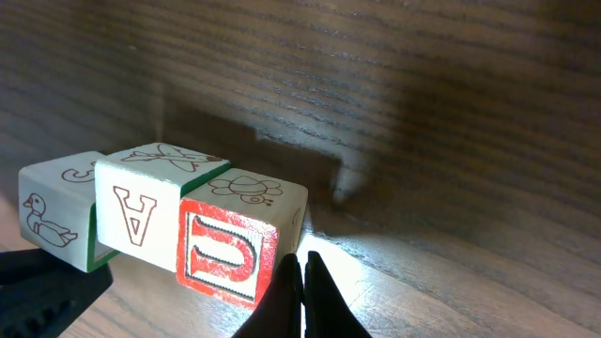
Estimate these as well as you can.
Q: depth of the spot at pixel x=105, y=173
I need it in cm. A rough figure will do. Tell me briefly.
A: The spot at pixel x=105, y=173 sits 9 cm from the camera.
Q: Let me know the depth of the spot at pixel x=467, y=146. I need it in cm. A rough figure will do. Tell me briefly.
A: The spot at pixel x=467, y=146 appears at a camera distance of 9 cm.
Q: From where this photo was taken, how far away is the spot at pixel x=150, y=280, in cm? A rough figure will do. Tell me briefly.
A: The spot at pixel x=150, y=280 is at a depth of 14 cm.
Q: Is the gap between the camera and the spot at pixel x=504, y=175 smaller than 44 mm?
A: no
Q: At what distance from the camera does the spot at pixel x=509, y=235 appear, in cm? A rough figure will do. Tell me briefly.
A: The camera sees the spot at pixel x=509, y=235 at a depth of 9 cm.
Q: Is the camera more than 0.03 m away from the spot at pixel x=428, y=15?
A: yes
